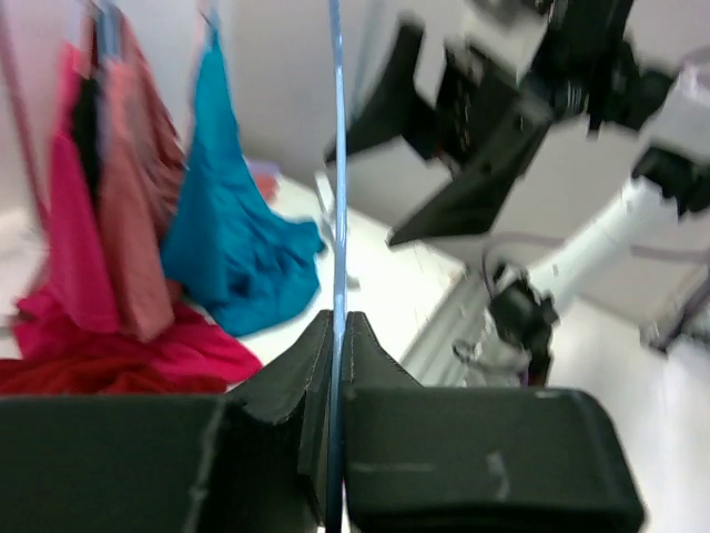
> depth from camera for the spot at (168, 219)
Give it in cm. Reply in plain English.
As far as I can tell, the spot at (168, 219) is 51.2 centimeters from the camera.
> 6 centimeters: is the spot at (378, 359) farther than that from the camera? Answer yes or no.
yes
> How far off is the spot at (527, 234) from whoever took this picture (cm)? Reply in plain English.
The range from the camera to the spot at (527, 234) is 87.2 centimeters.
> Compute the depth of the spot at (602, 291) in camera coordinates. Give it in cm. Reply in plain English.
From the lens, the spot at (602, 291) is about 84.7 centimeters away.
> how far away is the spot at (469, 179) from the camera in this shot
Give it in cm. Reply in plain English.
The distance between the camera and the spot at (469, 179) comes out to 28.0 centimeters.
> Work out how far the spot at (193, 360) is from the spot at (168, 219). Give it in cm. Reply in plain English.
Between the spot at (193, 360) and the spot at (168, 219), the distance is 18.5 centimeters.
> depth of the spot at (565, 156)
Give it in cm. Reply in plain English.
The z-distance from the camera to the spot at (565, 156) is 76.8 centimeters.
